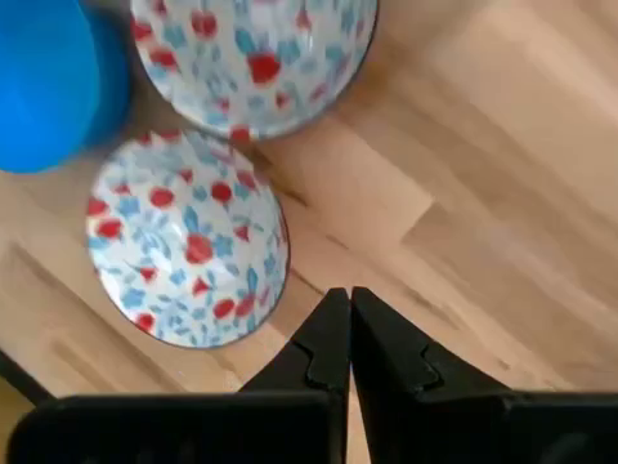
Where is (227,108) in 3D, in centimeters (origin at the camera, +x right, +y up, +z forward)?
(-4.1, 6.1, 20.7)

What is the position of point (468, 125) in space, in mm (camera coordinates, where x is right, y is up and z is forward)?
(87, 58, 226)

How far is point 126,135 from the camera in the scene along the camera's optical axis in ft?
0.904

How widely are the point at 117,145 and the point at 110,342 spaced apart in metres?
0.150

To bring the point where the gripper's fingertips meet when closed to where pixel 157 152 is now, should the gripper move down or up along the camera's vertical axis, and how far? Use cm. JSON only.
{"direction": "up", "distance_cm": 6.0}

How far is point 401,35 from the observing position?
225mm

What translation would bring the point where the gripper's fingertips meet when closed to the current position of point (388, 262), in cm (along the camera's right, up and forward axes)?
(3.7, 0.1, 14.3)

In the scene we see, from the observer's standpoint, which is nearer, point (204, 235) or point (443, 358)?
point (443, 358)

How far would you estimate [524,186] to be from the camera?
22.5cm

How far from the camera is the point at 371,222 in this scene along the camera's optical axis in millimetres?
250

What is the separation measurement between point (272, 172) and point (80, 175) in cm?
14.3

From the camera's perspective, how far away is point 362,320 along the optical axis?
0.274ft

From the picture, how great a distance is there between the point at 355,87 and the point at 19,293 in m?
0.304

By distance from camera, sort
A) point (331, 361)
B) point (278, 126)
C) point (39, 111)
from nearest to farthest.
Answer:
point (331, 361) → point (278, 126) → point (39, 111)

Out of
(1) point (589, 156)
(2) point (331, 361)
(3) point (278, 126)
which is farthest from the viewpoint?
(1) point (589, 156)

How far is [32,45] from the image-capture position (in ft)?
0.852

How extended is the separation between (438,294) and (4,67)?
0.311 metres

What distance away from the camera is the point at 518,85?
216 mm

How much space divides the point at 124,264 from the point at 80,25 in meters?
0.136

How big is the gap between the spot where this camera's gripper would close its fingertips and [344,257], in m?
0.150

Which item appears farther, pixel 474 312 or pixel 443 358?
pixel 474 312

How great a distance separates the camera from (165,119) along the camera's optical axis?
0.876 feet

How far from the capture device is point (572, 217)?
22.2cm

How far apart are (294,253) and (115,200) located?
0.109 m

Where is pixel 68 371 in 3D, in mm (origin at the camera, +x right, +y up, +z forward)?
(-195, -114, 336)

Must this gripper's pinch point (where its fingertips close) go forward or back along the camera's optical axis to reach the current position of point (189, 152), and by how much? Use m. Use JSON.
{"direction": "forward", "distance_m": 0.107}

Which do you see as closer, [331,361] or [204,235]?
[331,361]
